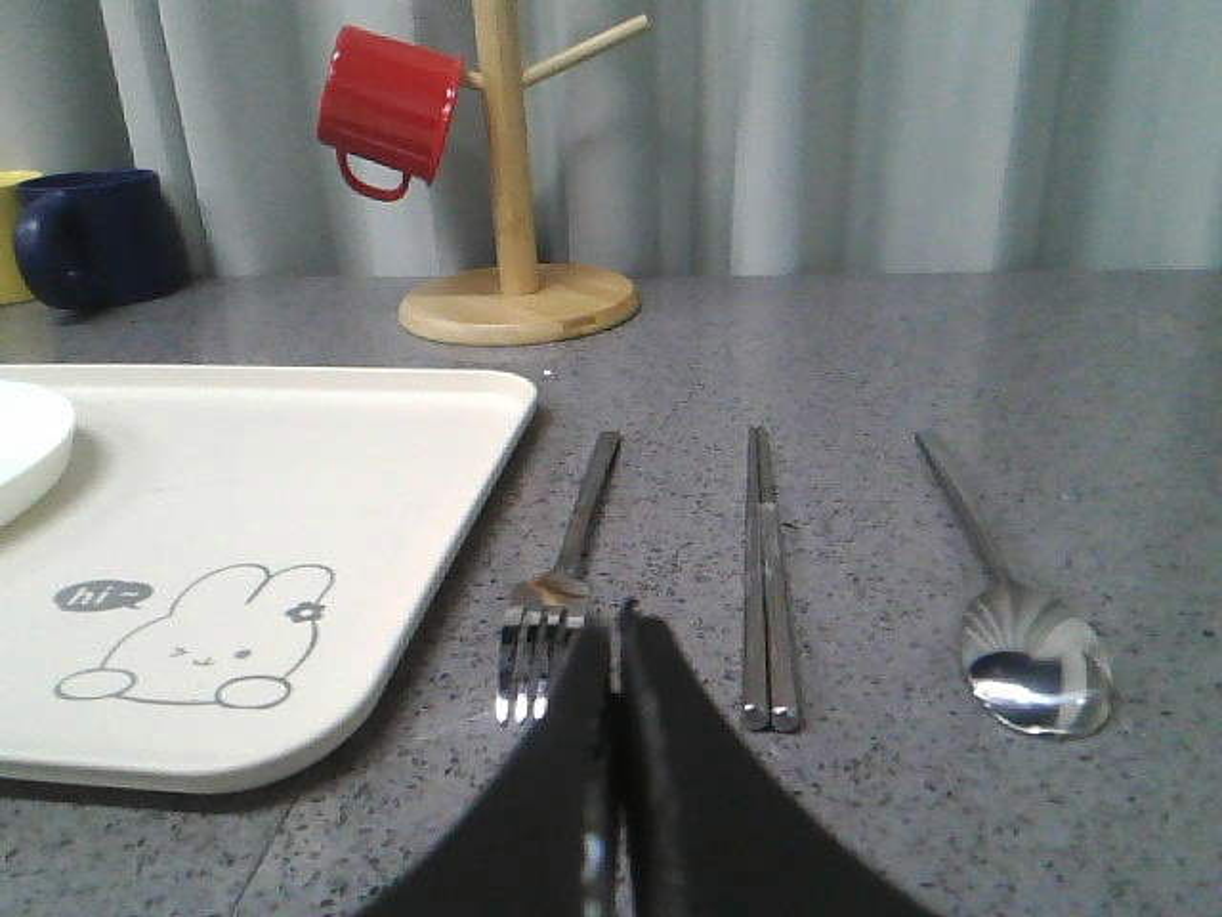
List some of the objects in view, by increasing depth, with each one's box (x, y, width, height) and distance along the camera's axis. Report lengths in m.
metal spoon: [915, 432, 196, 305]; 0.250 m
metal chopstick: [741, 428, 61, 304]; 0.251 m
metal fork: [495, 432, 126, 292]; 0.258 m
white tray: [0, 365, 537, 428]; 0.318 m
red mug: [317, 25, 147, 176]; 0.500 m
wooden mug rack: [399, 0, 250, 346]; 0.574 m
dark blue mug: [13, 168, 176, 141]; 0.619 m

